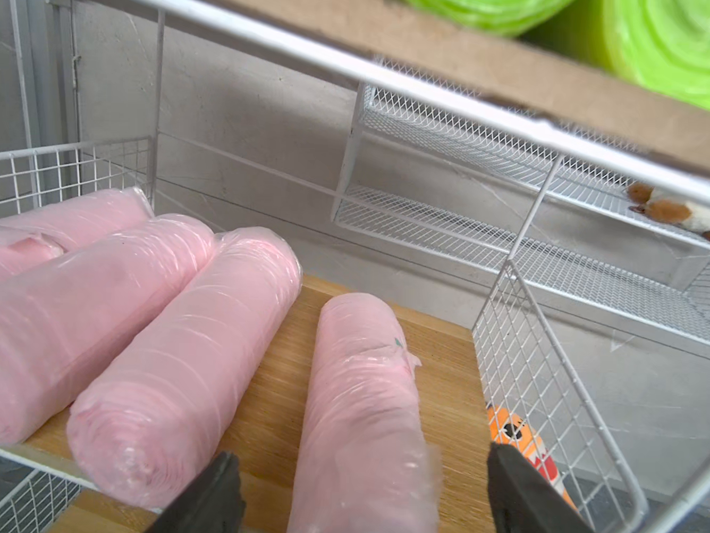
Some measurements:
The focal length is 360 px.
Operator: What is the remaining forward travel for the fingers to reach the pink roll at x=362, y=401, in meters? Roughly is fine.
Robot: 0.04 m
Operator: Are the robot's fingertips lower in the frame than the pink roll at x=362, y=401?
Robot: yes
